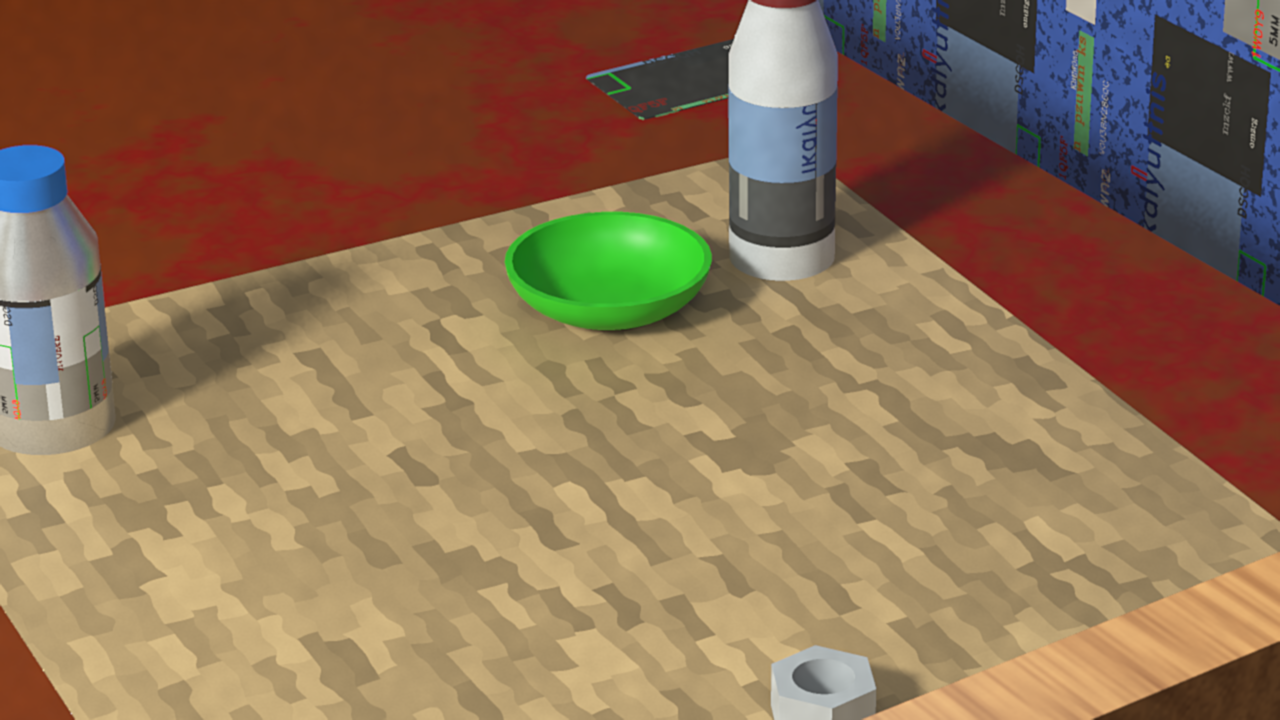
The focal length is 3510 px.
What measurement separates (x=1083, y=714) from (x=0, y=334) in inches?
32.03

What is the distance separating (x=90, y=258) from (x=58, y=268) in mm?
16

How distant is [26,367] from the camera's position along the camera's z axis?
1303 mm

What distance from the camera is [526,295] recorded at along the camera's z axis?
54.63 inches

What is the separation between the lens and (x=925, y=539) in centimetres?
126.1

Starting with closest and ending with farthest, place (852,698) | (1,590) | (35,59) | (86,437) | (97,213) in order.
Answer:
(852,698) → (1,590) → (86,437) → (97,213) → (35,59)

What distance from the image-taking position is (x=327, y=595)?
1.234 meters

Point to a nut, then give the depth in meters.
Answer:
(822, 686), 1.170 meters

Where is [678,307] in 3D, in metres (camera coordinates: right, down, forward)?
(0.015, -0.021, 1.389)

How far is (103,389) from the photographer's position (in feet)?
4.348

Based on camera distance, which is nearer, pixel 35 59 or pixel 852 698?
pixel 852 698

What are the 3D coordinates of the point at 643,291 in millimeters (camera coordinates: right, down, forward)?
(1, -28, 1420)

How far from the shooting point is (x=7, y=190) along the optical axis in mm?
1278

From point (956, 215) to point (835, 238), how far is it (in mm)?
56

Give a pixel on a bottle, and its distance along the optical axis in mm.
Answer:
(49,312), 1293 mm

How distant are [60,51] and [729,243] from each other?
37.8 centimetres

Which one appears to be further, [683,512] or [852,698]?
[683,512]

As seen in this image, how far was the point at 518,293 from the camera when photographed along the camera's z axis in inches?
55.01

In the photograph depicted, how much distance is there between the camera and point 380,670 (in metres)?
1.193
